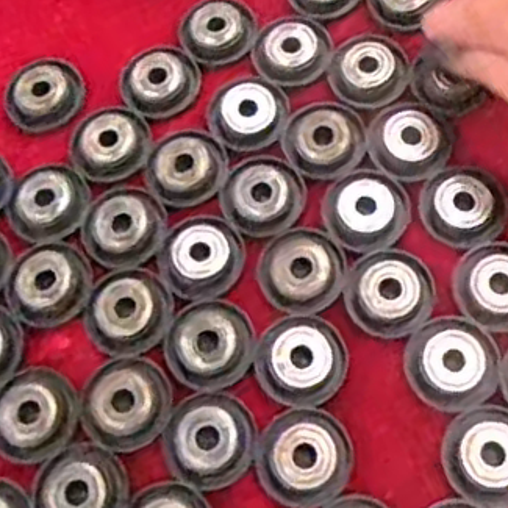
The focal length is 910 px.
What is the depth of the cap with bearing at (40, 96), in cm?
38.3
